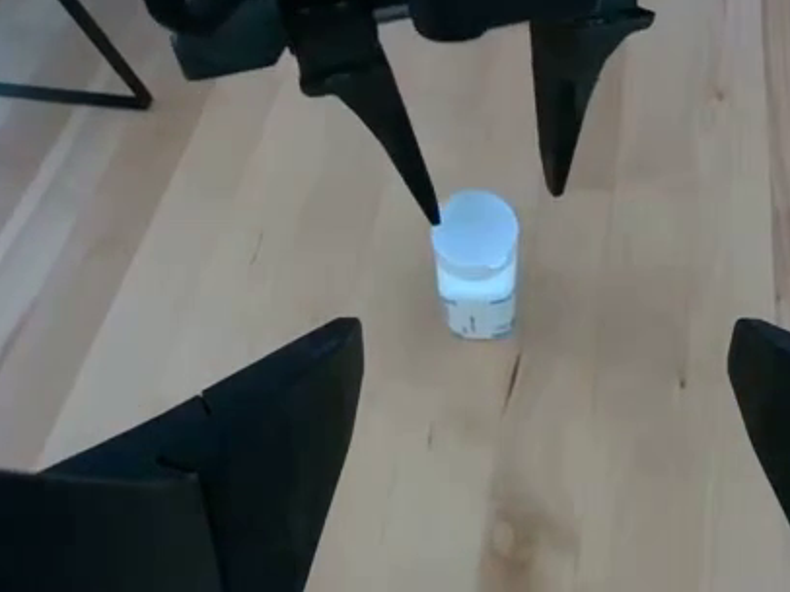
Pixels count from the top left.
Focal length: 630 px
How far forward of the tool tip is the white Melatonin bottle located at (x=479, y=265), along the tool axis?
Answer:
Around 162mm.
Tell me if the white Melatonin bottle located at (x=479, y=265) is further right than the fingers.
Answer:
No.
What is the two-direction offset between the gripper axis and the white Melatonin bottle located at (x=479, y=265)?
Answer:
Left by 14mm; down by 47mm.
